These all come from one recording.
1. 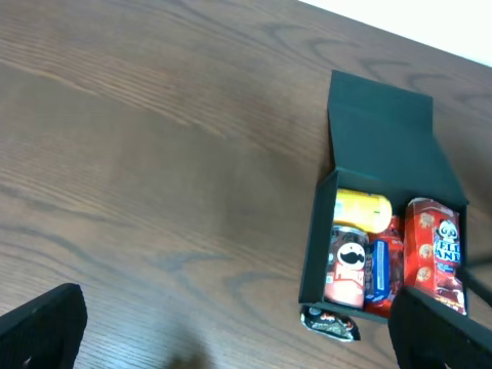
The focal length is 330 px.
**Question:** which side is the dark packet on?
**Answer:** right

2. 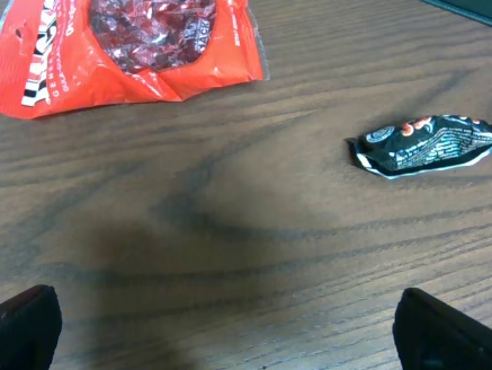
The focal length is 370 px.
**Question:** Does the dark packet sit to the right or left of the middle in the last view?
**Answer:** right

